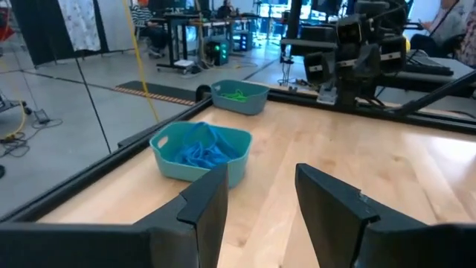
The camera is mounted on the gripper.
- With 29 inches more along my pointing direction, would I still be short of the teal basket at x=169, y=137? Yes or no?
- No
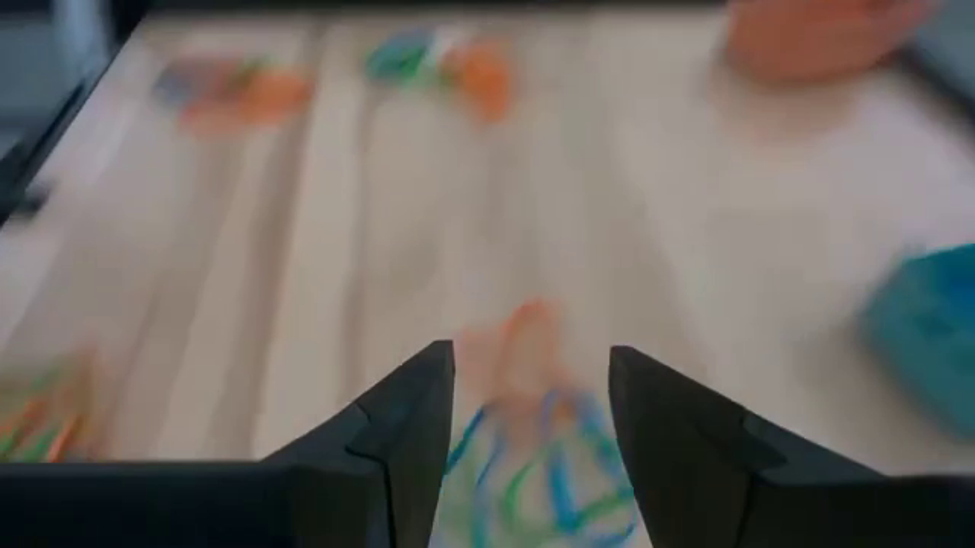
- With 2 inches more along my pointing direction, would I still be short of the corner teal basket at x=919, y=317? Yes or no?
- Yes
